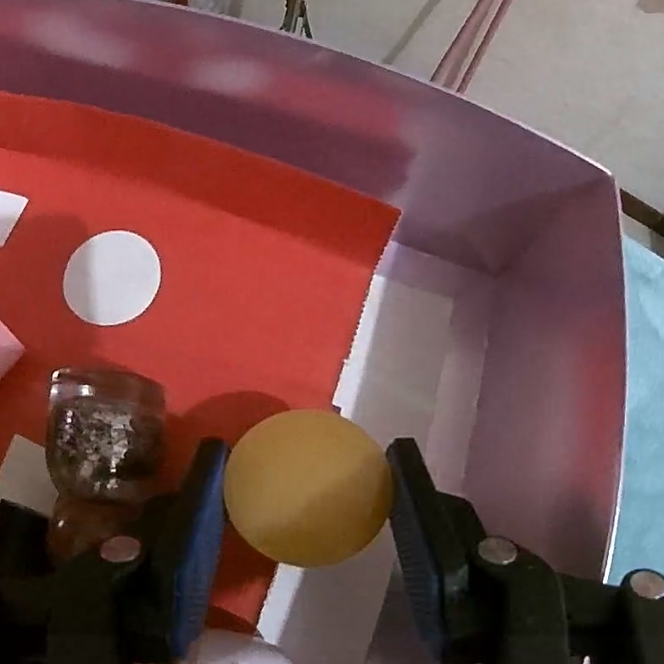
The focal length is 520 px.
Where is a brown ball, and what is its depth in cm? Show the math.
Pixel: (306, 477)
Edges: (251, 544), (364, 431)
Span in pixels = √((364 - 251)² + (544 - 431)²) = 160 px
Actual span ≈ 3.6 cm
Depth = focal length · actual span / span in pixels = 520 · 3.6 / 160 = 11.7 cm
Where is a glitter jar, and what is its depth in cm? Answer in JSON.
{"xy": [103, 435], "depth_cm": 11.2}
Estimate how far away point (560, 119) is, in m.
1.07
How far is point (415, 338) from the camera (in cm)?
16.7
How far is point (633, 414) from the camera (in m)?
0.17
